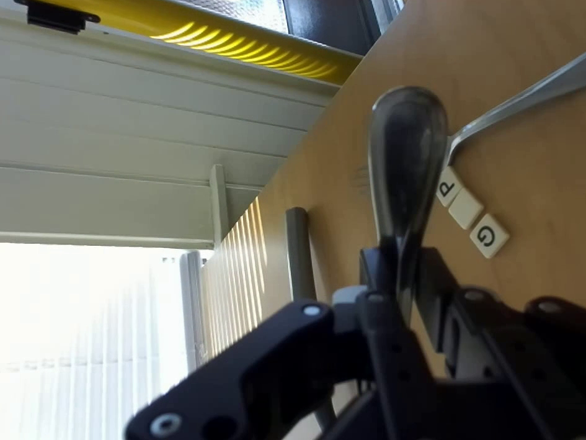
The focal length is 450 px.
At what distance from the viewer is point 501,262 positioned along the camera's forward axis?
244mm

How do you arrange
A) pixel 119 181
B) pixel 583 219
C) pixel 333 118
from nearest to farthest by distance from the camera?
pixel 583 219, pixel 333 118, pixel 119 181

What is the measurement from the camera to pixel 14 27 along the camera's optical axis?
0.851 meters

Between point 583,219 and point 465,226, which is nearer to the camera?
point 583,219

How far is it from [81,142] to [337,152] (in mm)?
579

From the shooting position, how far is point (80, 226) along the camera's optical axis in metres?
0.747

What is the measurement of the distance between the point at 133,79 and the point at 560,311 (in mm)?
940

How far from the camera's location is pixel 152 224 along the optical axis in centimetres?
80.3

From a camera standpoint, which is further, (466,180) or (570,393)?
(466,180)

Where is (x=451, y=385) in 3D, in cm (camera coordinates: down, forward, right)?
(3.8, 10.2, 3.6)

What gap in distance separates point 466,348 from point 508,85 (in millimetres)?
189

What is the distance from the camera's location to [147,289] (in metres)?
0.773

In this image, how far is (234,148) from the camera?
95.7 centimetres

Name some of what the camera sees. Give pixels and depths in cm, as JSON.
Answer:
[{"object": "rounded knife handle", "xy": [408, 157], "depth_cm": 15.0}]

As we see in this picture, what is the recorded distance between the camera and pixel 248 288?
58.2 centimetres

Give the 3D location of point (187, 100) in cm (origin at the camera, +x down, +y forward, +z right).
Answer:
(-24.7, 95.6, -21.6)

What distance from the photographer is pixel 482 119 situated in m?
0.254

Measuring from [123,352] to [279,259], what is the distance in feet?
1.190
